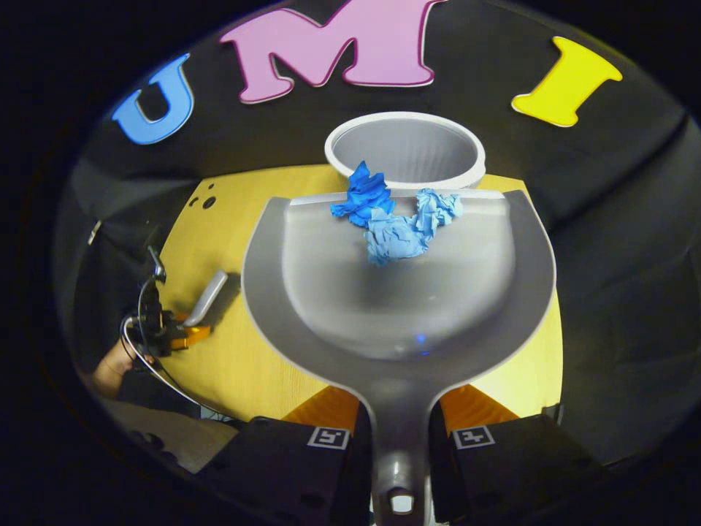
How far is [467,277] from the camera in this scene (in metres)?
0.144

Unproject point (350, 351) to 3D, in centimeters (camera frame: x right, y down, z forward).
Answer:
(-0.2, 6.6, 14.3)

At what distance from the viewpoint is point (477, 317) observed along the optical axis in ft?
0.432

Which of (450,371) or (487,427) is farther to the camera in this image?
(450,371)

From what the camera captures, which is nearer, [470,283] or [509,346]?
[509,346]

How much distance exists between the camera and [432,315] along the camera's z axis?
0.468 ft

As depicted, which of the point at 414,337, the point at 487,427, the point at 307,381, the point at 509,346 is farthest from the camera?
the point at 307,381

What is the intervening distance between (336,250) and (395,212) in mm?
54

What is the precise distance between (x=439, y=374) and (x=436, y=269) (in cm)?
7.9

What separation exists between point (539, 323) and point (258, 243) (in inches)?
7.39

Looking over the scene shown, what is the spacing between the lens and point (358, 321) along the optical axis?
15.3 cm

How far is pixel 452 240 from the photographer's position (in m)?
0.154

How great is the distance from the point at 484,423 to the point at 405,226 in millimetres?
143

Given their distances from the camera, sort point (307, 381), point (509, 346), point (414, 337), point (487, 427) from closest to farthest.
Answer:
point (487, 427), point (509, 346), point (414, 337), point (307, 381)

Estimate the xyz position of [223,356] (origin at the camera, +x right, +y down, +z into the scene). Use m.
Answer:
(-0.159, 0.122, 0.232)

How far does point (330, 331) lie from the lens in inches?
6.01

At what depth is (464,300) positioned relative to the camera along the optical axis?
0.458 feet

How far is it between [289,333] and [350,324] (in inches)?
1.66

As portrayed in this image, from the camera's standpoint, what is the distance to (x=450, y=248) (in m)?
0.153

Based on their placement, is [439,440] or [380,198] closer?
[439,440]

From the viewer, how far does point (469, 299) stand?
13.8 centimetres

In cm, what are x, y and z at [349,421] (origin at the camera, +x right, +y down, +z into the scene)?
(-0.5, 7.7, 7.9)
